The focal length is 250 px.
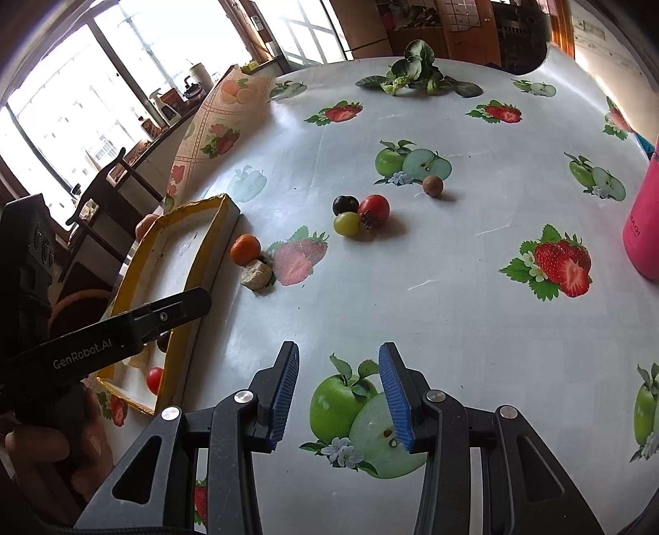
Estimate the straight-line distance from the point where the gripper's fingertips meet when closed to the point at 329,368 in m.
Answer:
0.059

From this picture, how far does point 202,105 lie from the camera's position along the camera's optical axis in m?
0.373

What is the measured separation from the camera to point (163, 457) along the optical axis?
45 mm

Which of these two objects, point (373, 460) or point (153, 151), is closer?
point (373, 460)

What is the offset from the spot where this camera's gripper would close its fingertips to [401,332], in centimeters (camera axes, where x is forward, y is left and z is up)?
(4.7, -4.6, 0.1)

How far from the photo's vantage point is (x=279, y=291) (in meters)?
0.241

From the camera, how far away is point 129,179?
0.857m

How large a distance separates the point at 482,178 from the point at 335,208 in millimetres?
163

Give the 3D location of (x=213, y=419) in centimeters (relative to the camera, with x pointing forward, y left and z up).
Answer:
(6.3, 3.7, -4.2)

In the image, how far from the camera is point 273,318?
0.742 feet

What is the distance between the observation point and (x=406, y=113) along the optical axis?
30.2 cm

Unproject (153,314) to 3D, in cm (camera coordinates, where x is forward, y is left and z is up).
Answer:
(10.5, 9.3, -1.6)

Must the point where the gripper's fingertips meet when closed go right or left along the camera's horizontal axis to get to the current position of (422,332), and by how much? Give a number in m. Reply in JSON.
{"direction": "right", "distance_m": 0.061}

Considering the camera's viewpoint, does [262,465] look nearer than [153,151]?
Yes

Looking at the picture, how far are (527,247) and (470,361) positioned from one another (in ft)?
0.365

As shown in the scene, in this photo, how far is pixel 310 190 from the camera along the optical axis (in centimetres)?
30.3

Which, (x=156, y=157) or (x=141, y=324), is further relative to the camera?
(x=156, y=157)

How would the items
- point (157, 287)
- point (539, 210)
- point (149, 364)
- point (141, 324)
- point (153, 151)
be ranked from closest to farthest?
point (141, 324) → point (539, 210) → point (149, 364) → point (157, 287) → point (153, 151)

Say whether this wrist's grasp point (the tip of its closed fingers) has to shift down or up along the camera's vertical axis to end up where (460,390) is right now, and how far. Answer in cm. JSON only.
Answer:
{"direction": "down", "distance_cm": 3.2}

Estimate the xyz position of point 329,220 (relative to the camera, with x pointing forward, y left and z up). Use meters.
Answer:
(0.266, 0.007, 0.067)

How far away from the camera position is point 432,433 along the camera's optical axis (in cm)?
6.4

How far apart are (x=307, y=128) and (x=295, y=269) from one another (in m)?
0.254

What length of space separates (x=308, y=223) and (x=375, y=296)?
12.4 centimetres

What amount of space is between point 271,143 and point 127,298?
35.1cm

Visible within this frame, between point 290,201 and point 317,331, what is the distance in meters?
0.182

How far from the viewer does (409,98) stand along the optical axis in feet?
1.040

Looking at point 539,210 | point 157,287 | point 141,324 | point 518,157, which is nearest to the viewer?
point 141,324
